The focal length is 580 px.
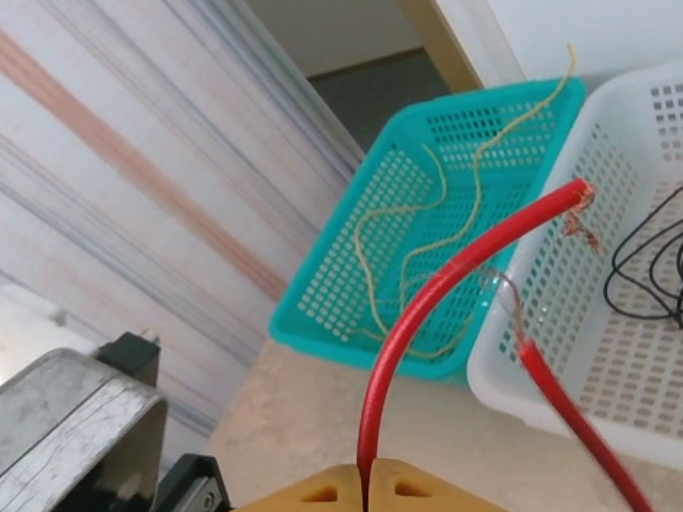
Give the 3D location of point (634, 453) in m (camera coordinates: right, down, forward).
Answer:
(0.175, 0.118, 0.328)

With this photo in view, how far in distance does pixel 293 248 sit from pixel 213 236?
5.52 inches

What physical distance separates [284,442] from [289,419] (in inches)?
1.13

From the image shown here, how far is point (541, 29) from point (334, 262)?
37.0 centimetres

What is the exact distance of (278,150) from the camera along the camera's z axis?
0.882 meters

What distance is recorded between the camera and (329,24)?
3.029 m

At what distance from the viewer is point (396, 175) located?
734 millimetres

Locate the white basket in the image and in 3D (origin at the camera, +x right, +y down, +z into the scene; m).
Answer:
[602,376], at (0.219, 0.101, 0.468)

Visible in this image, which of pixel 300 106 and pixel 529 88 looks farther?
pixel 300 106

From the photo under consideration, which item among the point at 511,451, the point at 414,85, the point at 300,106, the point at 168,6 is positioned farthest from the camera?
the point at 414,85

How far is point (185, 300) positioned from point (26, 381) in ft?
2.337

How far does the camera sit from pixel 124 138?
0.729 m

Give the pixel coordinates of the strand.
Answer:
(574,413)

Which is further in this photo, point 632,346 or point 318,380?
point 318,380

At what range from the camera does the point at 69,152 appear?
68.6 cm

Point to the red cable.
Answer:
(405,323)

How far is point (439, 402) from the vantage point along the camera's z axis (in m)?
0.561

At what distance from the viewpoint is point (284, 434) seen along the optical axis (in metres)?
0.665

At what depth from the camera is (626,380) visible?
1.485 feet

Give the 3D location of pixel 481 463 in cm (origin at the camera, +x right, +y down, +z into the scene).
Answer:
(12.4, 18.3, 49.3)
